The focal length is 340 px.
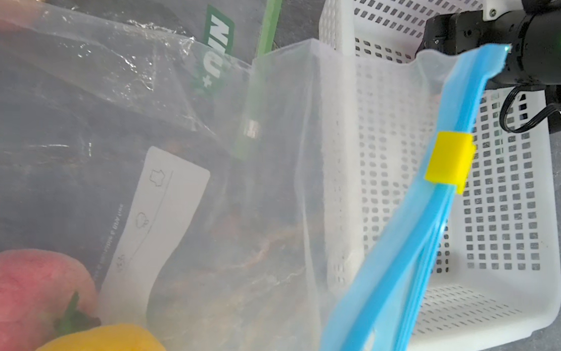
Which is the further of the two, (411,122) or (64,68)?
(411,122)

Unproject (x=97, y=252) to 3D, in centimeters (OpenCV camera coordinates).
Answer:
(-13.3, 5.5, 26.2)

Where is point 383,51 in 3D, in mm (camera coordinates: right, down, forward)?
(125, -137, 409)

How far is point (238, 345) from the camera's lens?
0.942 feet

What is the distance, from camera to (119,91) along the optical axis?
28.9cm

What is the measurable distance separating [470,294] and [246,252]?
0.253 m

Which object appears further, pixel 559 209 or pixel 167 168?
pixel 559 209

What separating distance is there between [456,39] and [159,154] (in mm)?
271

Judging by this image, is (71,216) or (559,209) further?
(559,209)

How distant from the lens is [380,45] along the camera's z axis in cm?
40.9

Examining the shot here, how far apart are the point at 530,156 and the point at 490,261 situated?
12.1 centimetres

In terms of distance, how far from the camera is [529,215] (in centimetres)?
34.7

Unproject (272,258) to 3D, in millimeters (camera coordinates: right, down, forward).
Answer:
(-6, 73, 313)

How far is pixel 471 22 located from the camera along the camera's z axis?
283 millimetres

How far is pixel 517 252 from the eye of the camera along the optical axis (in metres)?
0.350

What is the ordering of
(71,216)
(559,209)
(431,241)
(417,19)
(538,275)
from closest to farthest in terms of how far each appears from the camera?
(431,241) < (71,216) < (538,275) < (417,19) < (559,209)

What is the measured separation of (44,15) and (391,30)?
327 millimetres

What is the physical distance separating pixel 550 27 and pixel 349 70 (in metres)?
0.133

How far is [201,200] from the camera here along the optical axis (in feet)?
0.978

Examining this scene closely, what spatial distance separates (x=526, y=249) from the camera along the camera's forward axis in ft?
1.128

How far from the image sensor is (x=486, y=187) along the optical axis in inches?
15.16

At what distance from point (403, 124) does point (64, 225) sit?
0.345m

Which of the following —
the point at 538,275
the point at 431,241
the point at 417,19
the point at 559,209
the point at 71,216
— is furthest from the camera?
the point at 559,209
